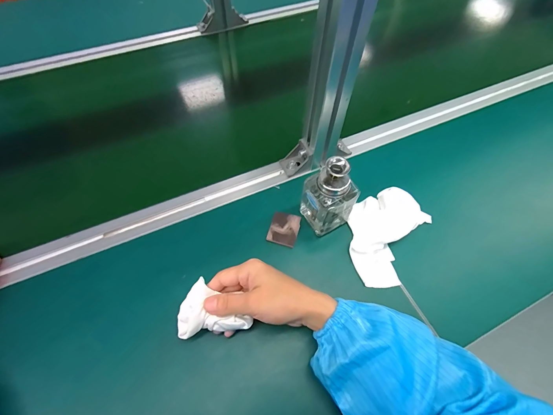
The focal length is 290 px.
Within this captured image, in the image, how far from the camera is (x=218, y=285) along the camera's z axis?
1.043 ft

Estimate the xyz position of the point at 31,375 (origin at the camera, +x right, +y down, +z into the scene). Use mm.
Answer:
(-269, 184, 315)

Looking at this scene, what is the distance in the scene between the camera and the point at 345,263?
0.38 meters

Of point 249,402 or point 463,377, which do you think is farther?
point 249,402

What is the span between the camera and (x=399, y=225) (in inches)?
14.64

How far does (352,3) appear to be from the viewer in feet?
0.85

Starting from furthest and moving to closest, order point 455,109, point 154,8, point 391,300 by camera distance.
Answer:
point 154,8, point 455,109, point 391,300

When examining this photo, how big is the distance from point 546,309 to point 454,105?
955 mm

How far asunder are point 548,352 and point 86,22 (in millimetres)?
1927

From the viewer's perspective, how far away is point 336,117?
0.38m

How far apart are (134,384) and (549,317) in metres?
1.31

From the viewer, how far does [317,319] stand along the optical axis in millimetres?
296

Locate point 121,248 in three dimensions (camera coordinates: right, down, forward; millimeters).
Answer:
(-211, 56, 390)

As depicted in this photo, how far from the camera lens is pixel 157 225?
0.41m

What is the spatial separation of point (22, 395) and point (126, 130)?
406 millimetres

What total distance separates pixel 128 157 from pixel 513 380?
4.651 feet

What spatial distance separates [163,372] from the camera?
331 millimetres

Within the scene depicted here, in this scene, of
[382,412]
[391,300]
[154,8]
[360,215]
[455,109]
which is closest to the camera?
[382,412]

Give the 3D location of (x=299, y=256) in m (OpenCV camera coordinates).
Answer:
(0.031, 0.067, 0.391)

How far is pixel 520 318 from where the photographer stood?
105.7cm

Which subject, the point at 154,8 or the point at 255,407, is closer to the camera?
the point at 255,407

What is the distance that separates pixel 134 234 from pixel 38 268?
12.0cm

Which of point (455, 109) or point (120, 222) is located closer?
point (120, 222)
